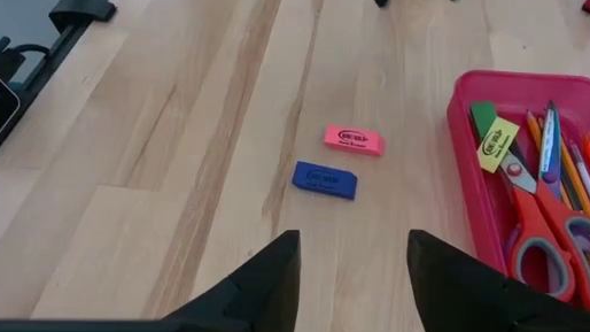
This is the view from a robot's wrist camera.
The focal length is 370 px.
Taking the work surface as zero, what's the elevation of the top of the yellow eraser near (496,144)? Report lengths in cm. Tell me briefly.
It reaches 2.5 centimetres.

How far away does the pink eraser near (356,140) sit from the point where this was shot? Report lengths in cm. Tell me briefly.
Roughly 31.3 centimetres from the viewpoint.

